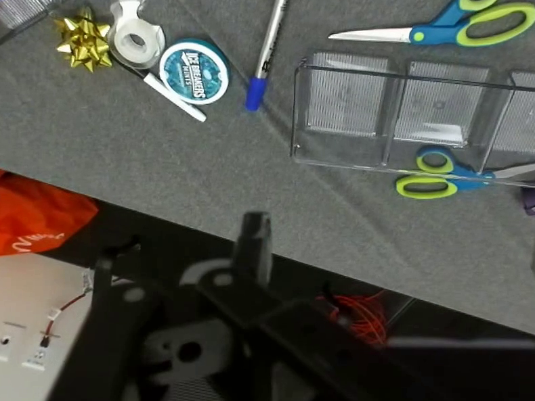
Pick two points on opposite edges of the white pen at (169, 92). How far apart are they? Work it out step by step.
True size ≈ 10.2 cm
Edges: (134, 67), (205, 119)
Size in the image = √((205 − 134)² + (119 − 67)²) = 88 px
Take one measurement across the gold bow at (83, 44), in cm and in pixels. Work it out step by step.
True size ≈ 6.4 cm
Edges: (81, 10), (86, 69)
Size in the image = √((86 − 81)² + (69 − 10)²) = 59 px
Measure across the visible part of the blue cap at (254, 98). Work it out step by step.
True size ≈ 4.1 cm
Edges: (252, 111), (259, 78)
Size in the image = √((259 − 252)² + (111 − 78)²) = 34 px
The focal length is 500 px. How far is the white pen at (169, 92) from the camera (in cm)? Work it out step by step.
Depth = focal length × true size ÷ size in the image = 500 × 10.2 ÷ 88 = 58.0 cm
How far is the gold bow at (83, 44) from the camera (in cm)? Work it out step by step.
Depth = focal length × true size ÷ size in the image = 500 × 6.4 ÷ 59 = 54.2 cm
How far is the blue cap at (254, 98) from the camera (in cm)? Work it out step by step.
Depth = focal length × true size ÷ size in the image = 500 × 4.1 ÷ 34 = 60.3 cm
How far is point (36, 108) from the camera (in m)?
0.643
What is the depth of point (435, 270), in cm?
78.7
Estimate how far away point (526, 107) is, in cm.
57.1
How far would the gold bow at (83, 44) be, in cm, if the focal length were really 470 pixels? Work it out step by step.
Depth = focal length × true size ÷ size in the image = 470 × 6.4 ÷ 59 = 51.0 cm
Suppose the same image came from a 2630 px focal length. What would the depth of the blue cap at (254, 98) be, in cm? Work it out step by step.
Depth = focal length × true size ÷ size in the image = 2630 × 4.1 ÷ 34 = 317.1 cm
